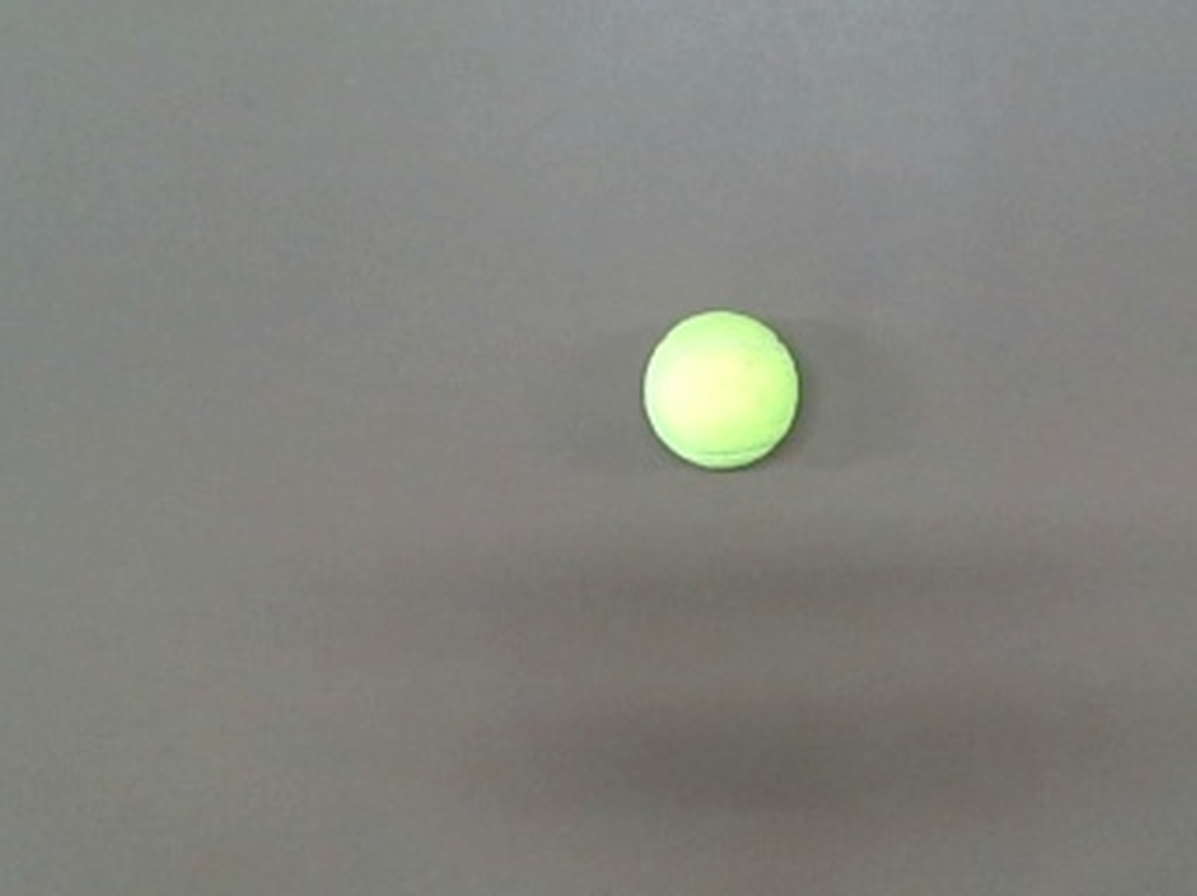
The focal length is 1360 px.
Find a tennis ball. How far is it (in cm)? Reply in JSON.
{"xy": [719, 379], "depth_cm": 55.4}
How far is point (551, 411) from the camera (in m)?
0.615
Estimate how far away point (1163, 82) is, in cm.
56.9
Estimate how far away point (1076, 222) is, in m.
0.584
